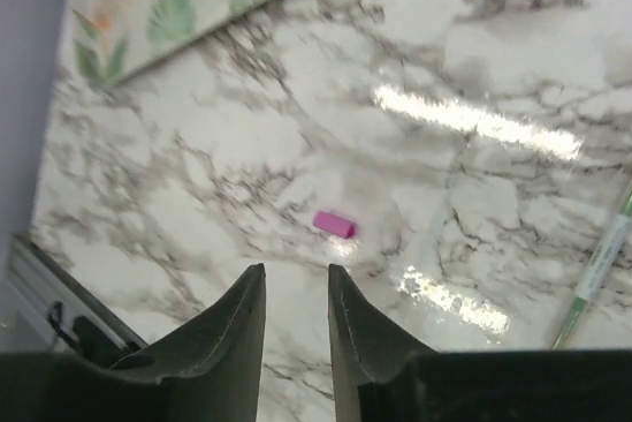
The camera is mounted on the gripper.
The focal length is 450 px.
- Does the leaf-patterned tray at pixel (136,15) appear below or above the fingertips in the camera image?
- Above.
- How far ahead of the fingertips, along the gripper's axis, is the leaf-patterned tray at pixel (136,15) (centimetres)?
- 36.7 centimetres.
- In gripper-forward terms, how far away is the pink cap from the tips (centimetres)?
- 13.2 centimetres.
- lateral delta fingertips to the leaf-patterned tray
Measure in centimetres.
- Left: 17.1 centimetres.
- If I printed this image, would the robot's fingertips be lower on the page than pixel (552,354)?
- No.
